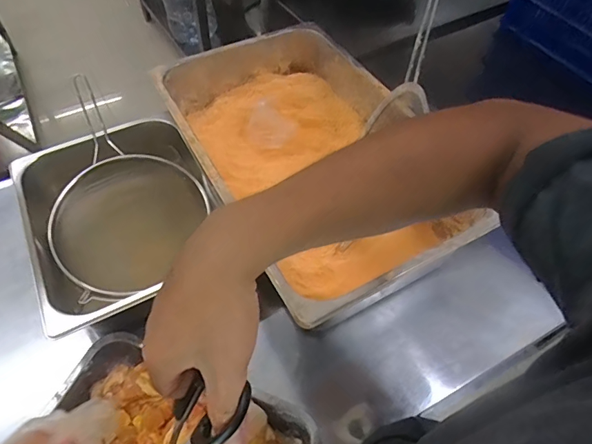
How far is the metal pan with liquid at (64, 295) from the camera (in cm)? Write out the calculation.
Opposite edges: (86, 135), (127, 329)
Actual size ≈ 29.8 cm
Apparent size = √((127 − 86)² + (329 − 135)²) = 198 px
Focal length ≈ 420 px
Distance = focal length × actual size ÷ apparent size = 420 × 29.8 ÷ 198 = 63.2 cm
